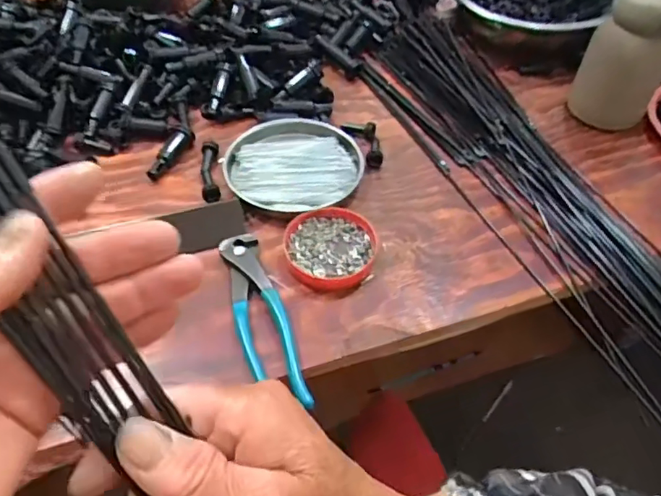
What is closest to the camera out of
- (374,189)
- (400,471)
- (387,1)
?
(374,189)

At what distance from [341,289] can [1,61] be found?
1.488 ft

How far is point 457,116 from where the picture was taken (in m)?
0.61

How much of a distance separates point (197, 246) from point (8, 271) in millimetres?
326

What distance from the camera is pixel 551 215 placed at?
0.52 meters

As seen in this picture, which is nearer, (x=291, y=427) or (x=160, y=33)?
(x=291, y=427)

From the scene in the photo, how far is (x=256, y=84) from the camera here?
0.63 metres

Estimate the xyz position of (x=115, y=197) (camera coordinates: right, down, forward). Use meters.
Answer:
(-0.213, -0.050, 0.540)

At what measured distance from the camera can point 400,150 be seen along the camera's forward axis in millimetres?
583

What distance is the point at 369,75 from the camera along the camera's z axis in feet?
2.25

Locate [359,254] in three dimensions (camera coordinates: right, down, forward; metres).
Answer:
(0.025, 0.005, 0.484)

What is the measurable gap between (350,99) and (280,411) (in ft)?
1.69

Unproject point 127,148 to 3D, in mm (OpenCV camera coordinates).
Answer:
(-216, -106, 581)

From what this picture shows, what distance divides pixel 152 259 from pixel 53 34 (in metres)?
0.54

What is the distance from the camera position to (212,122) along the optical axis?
616mm

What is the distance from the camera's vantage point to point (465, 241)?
1.652ft

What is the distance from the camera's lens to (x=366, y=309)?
44.7cm

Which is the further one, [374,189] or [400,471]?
[400,471]

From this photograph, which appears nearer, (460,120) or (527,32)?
(460,120)

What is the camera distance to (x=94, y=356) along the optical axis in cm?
19.9

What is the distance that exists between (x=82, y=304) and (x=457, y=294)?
34.2cm

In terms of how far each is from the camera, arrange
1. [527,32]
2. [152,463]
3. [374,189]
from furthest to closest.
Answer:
[527,32] > [374,189] > [152,463]

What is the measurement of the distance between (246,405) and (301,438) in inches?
0.92
